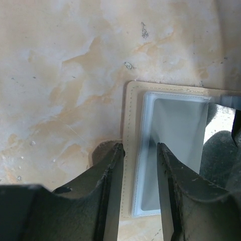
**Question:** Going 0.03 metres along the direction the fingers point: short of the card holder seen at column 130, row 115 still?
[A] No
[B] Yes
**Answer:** A

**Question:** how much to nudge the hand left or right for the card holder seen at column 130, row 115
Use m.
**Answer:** Left 0.007 metres

